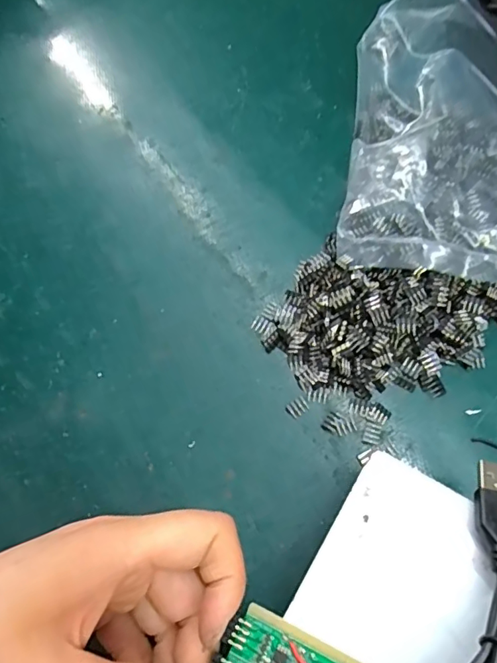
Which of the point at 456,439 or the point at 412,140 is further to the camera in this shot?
the point at 412,140

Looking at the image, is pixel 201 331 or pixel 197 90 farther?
pixel 197 90

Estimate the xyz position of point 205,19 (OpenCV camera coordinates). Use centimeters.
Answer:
(-2.9, -21.0, 34.9)

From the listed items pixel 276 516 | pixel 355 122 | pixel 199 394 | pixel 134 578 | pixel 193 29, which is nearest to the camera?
pixel 134 578

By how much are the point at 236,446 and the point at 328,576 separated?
7.4 centimetres

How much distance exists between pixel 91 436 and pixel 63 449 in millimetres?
14

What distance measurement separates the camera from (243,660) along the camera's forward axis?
0.167m

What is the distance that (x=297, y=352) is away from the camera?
243 mm

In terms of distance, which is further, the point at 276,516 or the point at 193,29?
the point at 193,29

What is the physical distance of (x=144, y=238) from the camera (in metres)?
0.280

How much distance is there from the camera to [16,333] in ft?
0.861

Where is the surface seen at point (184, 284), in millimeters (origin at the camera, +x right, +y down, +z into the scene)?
(-34, -24, 269)

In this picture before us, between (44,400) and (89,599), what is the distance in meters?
0.120

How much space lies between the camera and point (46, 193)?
0.296 meters

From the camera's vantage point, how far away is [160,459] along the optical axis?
23.0cm

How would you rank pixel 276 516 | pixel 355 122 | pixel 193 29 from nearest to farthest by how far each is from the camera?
pixel 276 516
pixel 355 122
pixel 193 29

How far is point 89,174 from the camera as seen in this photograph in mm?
299

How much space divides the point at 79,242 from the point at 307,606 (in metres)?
0.216

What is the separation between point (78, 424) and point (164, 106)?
0.204 meters

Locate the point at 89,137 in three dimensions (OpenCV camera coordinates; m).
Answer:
(-0.097, -0.117, 0.312)

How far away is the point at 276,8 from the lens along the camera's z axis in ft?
1.136

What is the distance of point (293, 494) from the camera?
22.1cm

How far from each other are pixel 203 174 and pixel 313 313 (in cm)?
11.4
